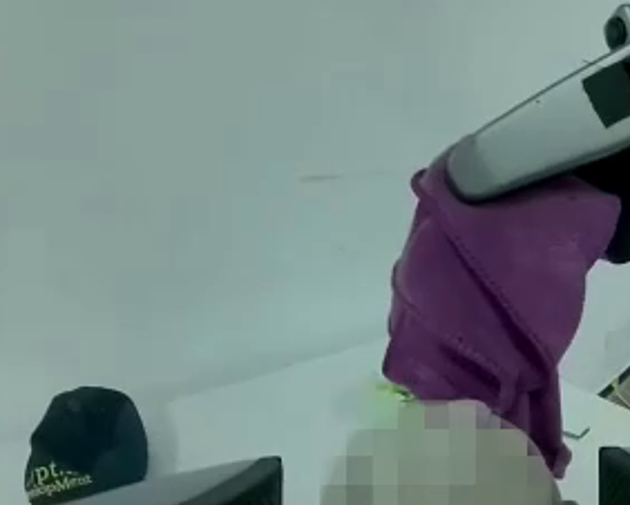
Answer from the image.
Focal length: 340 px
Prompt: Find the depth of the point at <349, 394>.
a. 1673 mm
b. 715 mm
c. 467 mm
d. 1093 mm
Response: c

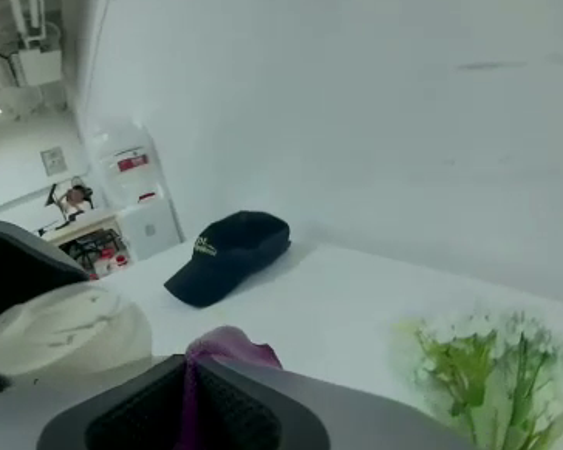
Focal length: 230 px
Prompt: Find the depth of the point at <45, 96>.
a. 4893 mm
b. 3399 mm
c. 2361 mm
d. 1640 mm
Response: c

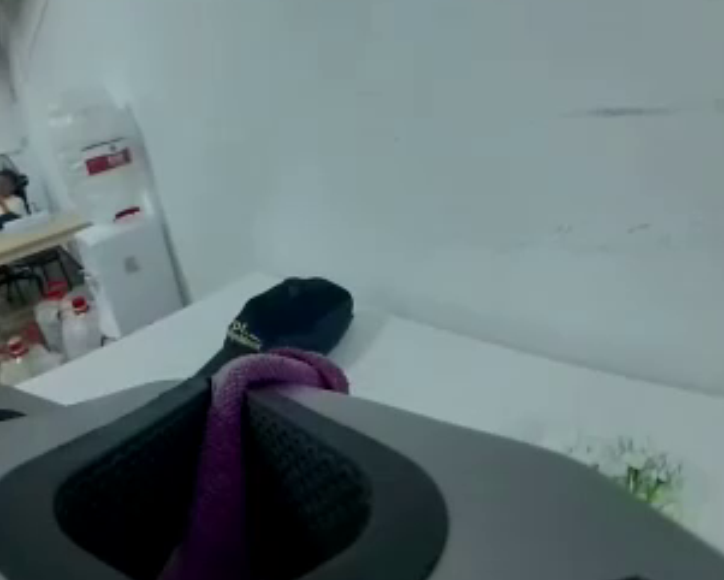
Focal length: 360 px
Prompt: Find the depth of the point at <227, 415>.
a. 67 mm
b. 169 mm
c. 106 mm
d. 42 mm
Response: c

